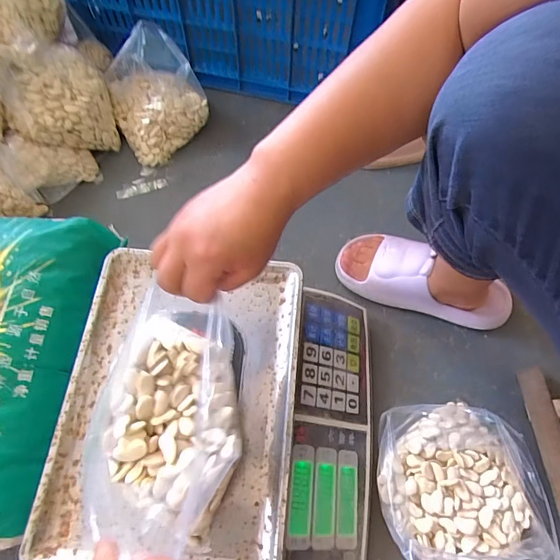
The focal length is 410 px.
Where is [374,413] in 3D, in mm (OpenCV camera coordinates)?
(121, 171, 524)

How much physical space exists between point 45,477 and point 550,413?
0.582m

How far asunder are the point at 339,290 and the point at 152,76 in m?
0.463

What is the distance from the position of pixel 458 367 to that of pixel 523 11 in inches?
18.00

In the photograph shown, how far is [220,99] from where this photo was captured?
2.603ft

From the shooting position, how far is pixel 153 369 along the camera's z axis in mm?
386

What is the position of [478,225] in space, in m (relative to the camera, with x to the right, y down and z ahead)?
(0.130, -0.036, 0.269)

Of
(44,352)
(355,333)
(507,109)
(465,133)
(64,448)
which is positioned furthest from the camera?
(355,333)

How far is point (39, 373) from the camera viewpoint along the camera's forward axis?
0.459 m

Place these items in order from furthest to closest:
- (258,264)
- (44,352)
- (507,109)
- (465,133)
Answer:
1. (44,352)
2. (258,264)
3. (465,133)
4. (507,109)

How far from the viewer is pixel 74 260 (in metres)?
0.512

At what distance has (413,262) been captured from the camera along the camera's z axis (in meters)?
0.560

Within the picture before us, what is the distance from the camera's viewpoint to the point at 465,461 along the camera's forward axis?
48.2 centimetres

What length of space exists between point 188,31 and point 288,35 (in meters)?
0.174

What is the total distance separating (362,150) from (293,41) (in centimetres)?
46.7

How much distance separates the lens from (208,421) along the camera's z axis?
383 millimetres

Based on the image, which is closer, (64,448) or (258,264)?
(258,264)

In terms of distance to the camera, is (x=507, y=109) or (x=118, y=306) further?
(x=118, y=306)

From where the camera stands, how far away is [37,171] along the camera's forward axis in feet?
2.126

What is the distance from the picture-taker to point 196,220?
0.968ft

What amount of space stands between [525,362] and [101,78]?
0.791 metres

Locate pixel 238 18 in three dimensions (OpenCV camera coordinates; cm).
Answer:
(-6.8, -42.8, 67.0)
